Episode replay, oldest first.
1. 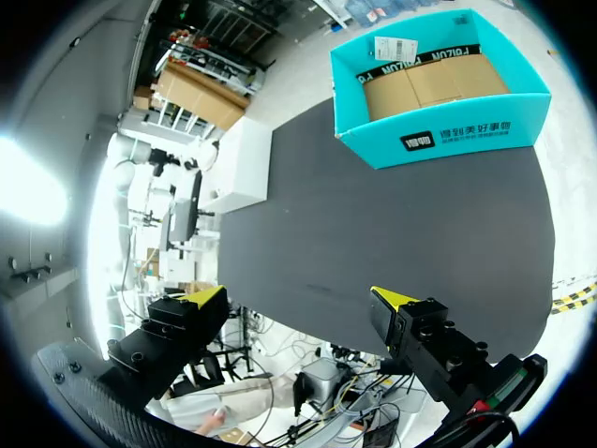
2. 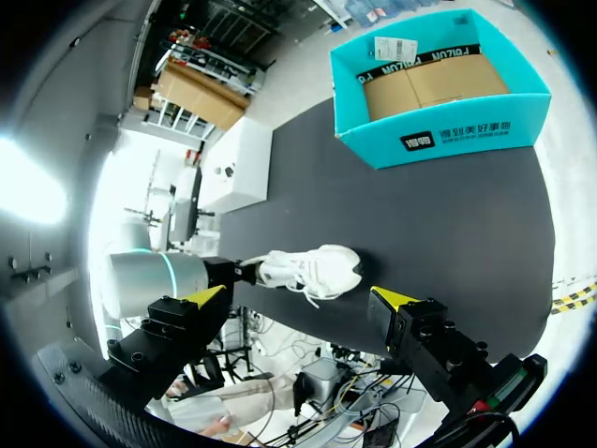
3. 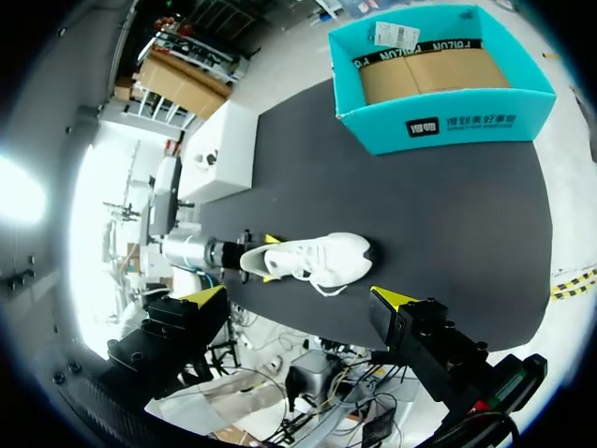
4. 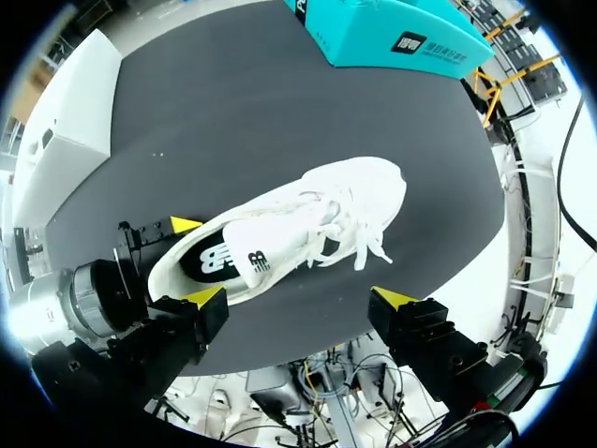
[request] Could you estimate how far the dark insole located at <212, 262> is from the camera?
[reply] Approximately 0.6 ft.
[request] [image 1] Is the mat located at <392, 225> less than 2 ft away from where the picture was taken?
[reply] Yes
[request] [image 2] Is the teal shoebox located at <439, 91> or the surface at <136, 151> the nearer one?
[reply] the teal shoebox located at <439, 91>
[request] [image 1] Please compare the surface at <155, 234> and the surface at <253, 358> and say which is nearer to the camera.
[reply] Looks like the surface at <253, 358>.
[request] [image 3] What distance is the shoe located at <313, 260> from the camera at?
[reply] Estimated at 1.2 ft.
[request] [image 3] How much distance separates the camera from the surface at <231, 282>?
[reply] The surface at <231, 282> sits about 2.2 ft away.
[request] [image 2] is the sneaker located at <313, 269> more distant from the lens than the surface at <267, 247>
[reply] No
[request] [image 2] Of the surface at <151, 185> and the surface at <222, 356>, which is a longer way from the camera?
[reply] The surface at <151, 185>, I'd say.
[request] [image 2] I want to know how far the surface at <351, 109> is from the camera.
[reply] About 1.2 ft.
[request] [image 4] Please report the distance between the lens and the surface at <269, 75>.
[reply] Its depth is about 0.8 ft.
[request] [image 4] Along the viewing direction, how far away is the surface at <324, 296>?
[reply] That's 0.8 ft.
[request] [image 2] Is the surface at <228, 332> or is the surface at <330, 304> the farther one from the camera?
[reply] The surface at <228, 332> is the more distant one.
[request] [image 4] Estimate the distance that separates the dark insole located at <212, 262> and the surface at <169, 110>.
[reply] Roughly 0.8 ft in a straight line.
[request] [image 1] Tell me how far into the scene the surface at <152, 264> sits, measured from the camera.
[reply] It's about 10.9 ft away.
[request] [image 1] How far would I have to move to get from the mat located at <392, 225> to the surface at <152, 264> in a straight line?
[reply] About 14.7 ft, straight-line.
